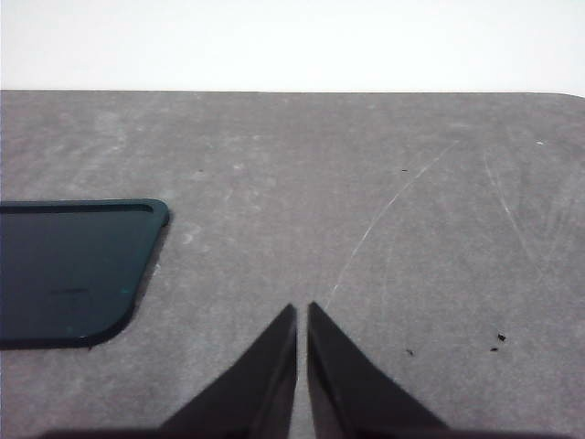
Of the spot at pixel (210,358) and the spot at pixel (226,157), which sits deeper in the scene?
the spot at pixel (226,157)
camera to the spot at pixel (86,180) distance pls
around 42.4 cm
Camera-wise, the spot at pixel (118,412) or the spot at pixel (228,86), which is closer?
the spot at pixel (118,412)
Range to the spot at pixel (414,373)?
around 24.2 cm
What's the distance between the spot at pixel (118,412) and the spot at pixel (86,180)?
around 27.8 cm
